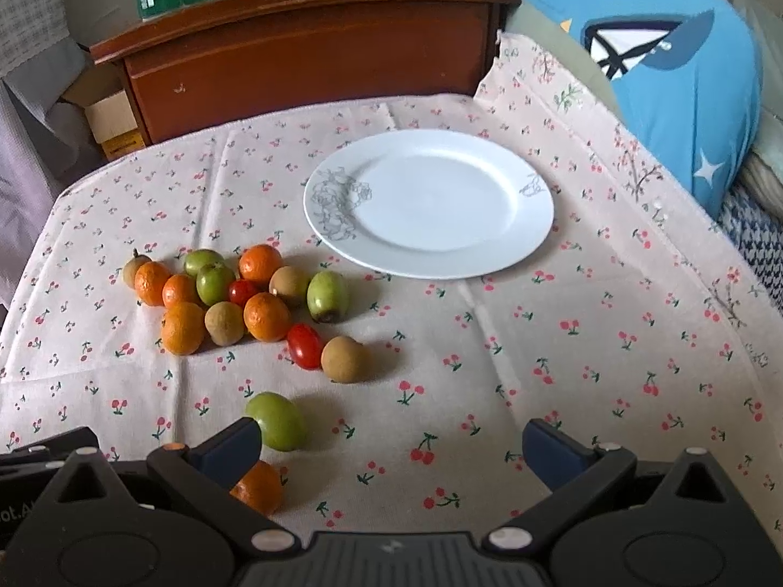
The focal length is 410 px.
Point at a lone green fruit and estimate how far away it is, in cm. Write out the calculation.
Location: (276, 421)
Opposite edges: (261, 392), (295, 450)
Size in pixels = √((295 − 261)² + (450 − 392)²) = 67 px
Physical size ≈ 3.5 cm
Distance = focal length × physical size / size in pixels = 410 × 3.5 / 67 = 21.4 cm
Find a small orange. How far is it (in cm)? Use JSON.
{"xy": [258, 487], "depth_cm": 17.5}
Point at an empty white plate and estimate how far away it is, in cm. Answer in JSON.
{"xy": [429, 207], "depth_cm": 31.9}
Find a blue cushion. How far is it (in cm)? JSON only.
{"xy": [679, 71], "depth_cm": 17.8}
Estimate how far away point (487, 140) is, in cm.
36.5
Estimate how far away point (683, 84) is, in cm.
18.0
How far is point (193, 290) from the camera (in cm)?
25.6
